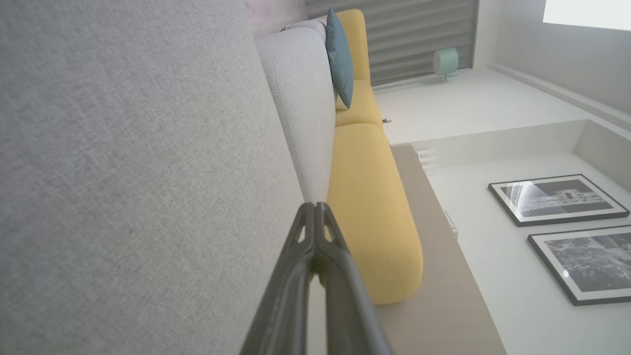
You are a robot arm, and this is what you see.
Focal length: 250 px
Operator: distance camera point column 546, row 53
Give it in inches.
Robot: I'd estimate 95.5 in.
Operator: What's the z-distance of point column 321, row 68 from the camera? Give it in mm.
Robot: The depth is 1109 mm.
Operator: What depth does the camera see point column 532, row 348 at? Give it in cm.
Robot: Roughly 92.5 cm.
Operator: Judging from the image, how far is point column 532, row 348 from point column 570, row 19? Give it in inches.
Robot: About 106.3 in apart.
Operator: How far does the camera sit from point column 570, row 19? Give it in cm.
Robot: It's about 206.2 cm away.
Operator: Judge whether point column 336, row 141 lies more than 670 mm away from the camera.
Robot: Yep.
